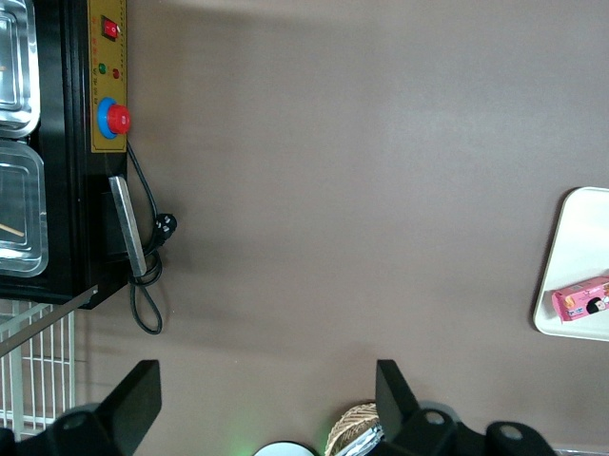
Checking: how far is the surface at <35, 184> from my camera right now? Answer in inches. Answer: 18.3 inches.
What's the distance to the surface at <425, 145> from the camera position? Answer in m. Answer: 0.572 metres.
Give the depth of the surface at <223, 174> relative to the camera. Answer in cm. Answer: 59.5 centimetres.
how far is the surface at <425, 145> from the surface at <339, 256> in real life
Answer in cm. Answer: 22.4 centimetres.
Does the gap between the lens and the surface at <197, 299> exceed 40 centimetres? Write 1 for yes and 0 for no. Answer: 1
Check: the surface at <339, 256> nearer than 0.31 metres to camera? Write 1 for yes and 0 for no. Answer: 0
